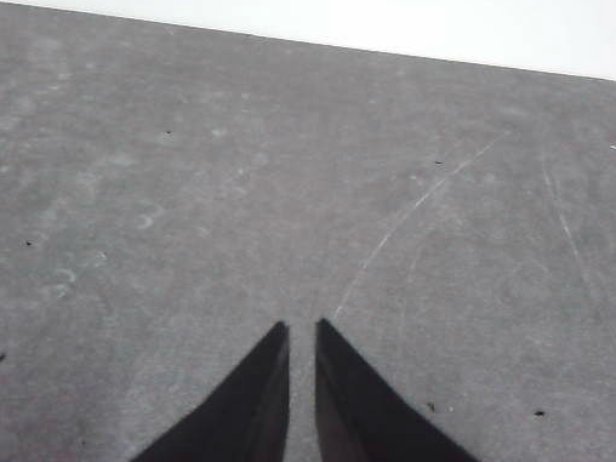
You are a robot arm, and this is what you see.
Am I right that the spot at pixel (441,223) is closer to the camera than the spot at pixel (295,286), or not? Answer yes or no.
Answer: No.
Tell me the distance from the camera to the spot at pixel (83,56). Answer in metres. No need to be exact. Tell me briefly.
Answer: About 0.54 m.
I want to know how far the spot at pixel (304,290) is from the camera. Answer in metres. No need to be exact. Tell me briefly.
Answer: I'd say 0.31 m.
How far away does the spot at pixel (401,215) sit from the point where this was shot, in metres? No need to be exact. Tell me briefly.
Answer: Close to 0.39 m.
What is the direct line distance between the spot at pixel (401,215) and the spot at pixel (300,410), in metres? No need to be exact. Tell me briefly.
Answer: I get 0.18 m.
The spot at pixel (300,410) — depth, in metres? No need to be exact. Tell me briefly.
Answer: I'd estimate 0.25 m.
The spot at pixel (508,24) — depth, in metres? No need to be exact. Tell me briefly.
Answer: The camera is 0.68 m from the spot at pixel (508,24).
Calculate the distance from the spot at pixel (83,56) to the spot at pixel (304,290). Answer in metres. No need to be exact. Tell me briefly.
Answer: Somewhere around 0.38 m.
